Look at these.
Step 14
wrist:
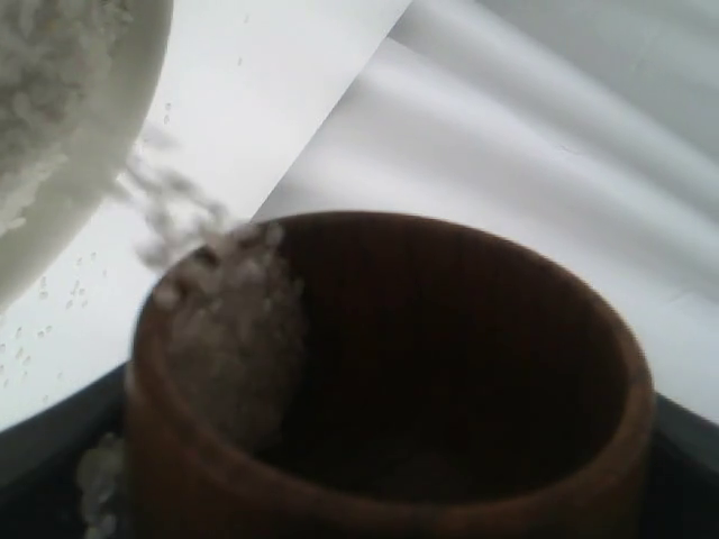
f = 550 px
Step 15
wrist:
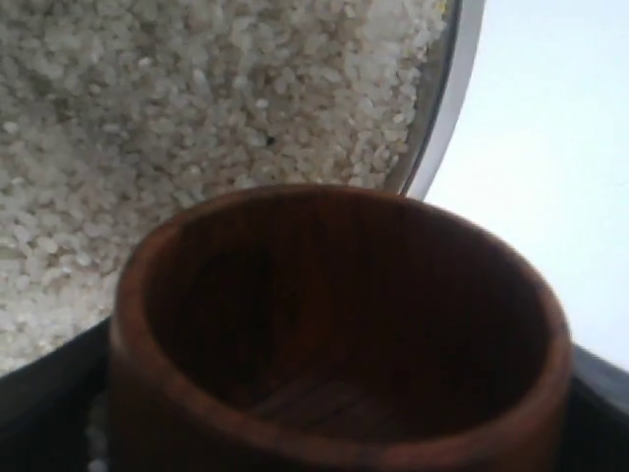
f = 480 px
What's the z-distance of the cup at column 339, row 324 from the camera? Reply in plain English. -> It's about 12.0 centimeters away.
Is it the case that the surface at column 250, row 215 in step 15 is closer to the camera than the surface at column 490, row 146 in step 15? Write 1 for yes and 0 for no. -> 1
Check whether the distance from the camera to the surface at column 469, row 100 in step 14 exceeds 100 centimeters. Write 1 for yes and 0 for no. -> 0
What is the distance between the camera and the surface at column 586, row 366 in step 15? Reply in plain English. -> I'd say 8.1 centimeters.
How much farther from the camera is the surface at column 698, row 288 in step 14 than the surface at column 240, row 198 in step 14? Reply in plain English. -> The gap is 17.6 centimeters.
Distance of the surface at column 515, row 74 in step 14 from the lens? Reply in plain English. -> Looks like 73.5 centimeters.
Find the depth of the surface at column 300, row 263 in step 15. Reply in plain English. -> Around 11.5 centimeters.
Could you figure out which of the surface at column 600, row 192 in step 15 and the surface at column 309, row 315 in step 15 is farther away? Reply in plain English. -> the surface at column 600, row 192 in step 15
